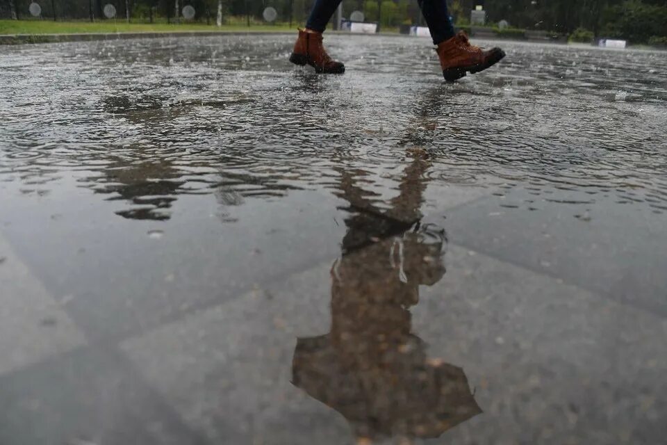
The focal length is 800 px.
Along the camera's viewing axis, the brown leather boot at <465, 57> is 3.38 metres out.
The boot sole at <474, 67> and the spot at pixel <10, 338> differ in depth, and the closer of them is the spot at pixel <10, 338>.
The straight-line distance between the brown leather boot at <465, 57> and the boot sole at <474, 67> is 0.06 metres.
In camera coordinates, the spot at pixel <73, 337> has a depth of 1.58 metres.
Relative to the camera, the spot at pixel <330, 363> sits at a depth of 1.57 metres.
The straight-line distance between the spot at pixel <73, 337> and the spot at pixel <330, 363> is 0.51 metres.
